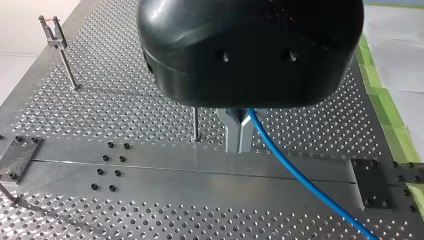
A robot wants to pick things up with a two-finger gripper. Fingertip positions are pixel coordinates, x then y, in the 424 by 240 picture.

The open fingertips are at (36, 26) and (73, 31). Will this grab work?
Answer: Yes

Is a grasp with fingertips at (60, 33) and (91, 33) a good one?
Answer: No

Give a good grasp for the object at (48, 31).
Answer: [[37, 30], [68, 30]]

